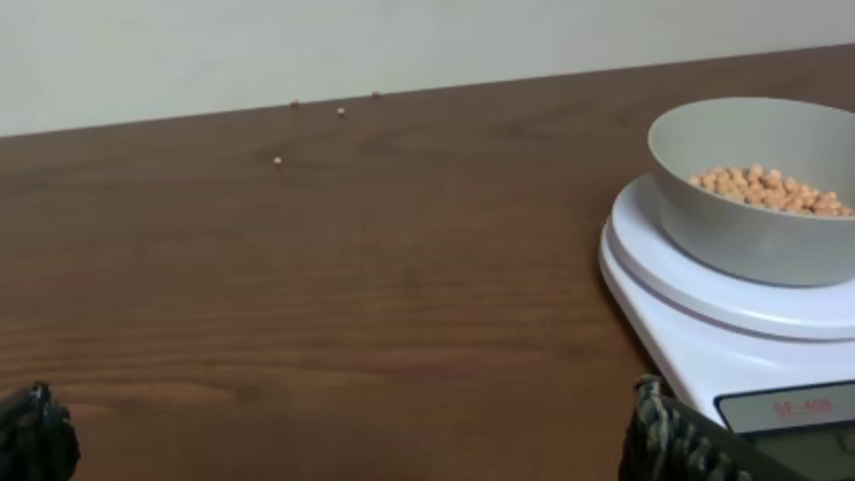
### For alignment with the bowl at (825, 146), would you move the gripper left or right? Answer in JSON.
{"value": "right"}

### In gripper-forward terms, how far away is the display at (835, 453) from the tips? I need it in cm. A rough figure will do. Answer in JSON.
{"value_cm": 11}

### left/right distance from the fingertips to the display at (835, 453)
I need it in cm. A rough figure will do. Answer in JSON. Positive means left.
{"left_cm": -18}

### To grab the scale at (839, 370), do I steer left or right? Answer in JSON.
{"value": "right"}

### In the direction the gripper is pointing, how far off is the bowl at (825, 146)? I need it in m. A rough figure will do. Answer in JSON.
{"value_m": 0.24}

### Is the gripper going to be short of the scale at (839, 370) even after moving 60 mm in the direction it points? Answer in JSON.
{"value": true}

